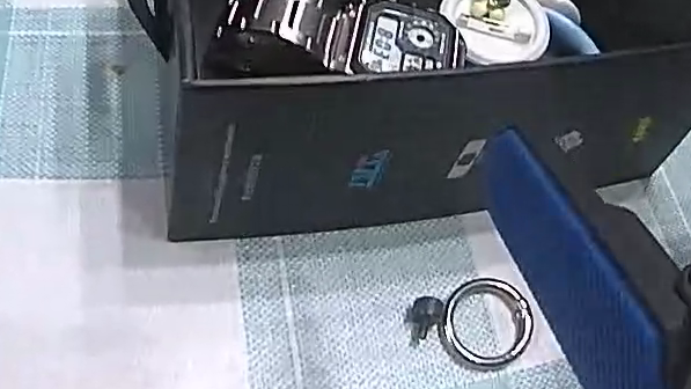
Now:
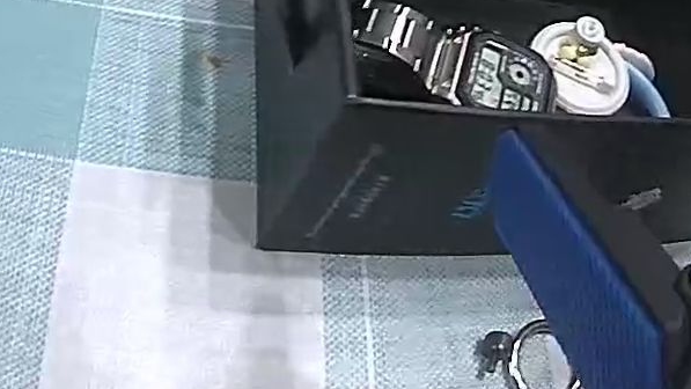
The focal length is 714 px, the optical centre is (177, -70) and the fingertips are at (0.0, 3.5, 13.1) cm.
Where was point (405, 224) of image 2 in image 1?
[303, 200]
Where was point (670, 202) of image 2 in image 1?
[605, 143]
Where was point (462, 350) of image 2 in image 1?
[391, 320]
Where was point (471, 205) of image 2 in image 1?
[365, 173]
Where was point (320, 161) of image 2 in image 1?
[183, 148]
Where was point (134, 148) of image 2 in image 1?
[45, 160]
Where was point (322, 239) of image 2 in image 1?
[224, 224]
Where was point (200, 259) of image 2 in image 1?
[114, 258]
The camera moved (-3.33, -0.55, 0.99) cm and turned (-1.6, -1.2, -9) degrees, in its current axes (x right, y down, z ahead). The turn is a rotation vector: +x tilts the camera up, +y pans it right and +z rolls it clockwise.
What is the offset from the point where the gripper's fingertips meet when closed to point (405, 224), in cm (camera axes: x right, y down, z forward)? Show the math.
Match in image 1: (303, 200)
Lens distortion: too large to triangulate
Depth by eye ≈ 16.7 cm
Right of the camera ≈ 5.9 cm
Down from the camera ≈ 7.6 cm
Offset = (right, down, depth) - fingertips = (5.9, 7.6, 16.7) - (0.0, 3.5, 13.1) = (5.9, 4.1, 3.6) cm
Between the fingers? no
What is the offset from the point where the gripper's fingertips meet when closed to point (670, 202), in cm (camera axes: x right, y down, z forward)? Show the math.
Match in image 1: (605, 143)
Lens distortion: too large to triangulate
Depth by eye ≈ 16.6 cm
Right of the camera ≈ 14.9 cm
Down from the camera ≈ 8.2 cm
Offset = (right, down, depth) - fingertips = (14.9, 8.2, 16.6) - (0.0, 3.5, 13.1) = (14.9, 4.7, 3.5) cm
Between the fingers? no
